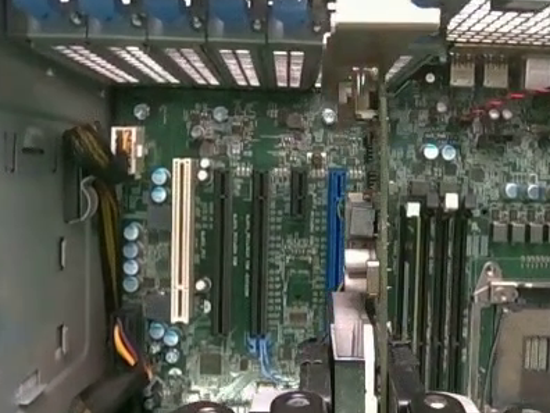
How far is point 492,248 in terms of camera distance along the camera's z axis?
29.4cm

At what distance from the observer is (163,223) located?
0.294m

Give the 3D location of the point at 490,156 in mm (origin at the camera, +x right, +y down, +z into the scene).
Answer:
(119, -28, 291)

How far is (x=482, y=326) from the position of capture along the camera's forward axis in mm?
296

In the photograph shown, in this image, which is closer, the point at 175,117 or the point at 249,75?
the point at 249,75

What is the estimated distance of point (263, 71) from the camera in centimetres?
24.1

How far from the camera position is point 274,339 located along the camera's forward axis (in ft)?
0.985

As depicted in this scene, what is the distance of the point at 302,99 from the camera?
0.963 ft

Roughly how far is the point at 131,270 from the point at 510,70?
0.737 feet

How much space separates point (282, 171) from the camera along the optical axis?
0.969ft

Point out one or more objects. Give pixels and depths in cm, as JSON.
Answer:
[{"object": "gpu", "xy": [350, 390], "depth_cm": 13.1}, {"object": "CPU socket", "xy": [531, 348], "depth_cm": 29.6}]

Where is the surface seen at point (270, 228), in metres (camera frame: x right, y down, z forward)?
(-0.002, 0.012, 0.297)

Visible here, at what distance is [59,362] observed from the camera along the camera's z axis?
9.61 inches

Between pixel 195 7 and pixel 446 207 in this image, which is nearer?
pixel 195 7

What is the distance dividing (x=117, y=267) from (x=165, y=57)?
0.417 feet

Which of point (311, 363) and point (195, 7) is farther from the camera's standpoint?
point (195, 7)

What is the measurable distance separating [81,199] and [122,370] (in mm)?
80

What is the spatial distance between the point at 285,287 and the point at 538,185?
0.489 ft
